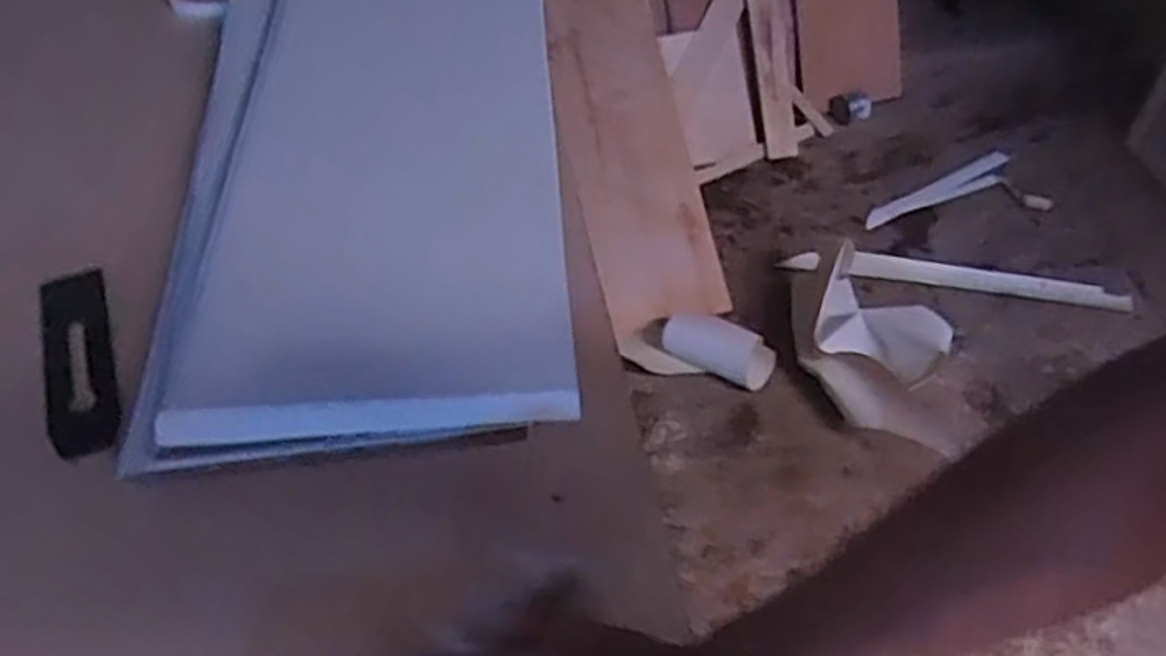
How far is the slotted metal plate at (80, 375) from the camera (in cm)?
64.6
